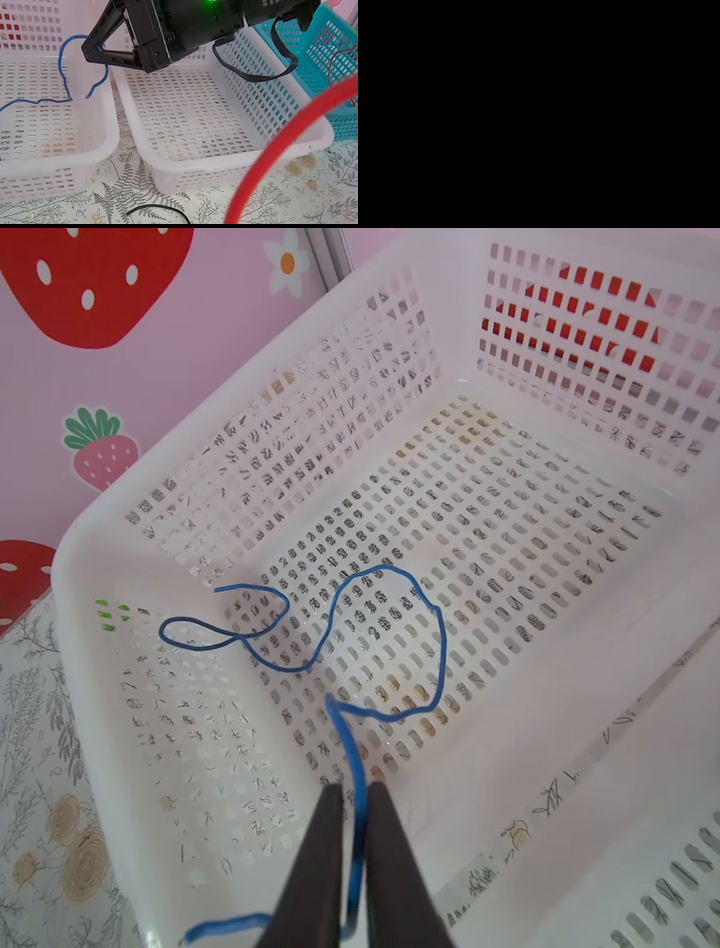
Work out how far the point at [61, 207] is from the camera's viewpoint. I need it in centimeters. about 33.8 cm
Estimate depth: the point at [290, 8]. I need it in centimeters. about 23.2 cm
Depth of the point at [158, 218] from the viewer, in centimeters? about 34.9 cm
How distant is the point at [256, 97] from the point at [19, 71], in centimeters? about 39.4 cm
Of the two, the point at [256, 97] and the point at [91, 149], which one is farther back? the point at [256, 97]
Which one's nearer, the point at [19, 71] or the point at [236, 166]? the point at [236, 166]
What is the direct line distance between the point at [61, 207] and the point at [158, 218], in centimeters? about 11.8 cm
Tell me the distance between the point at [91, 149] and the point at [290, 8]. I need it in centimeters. about 26.8 cm
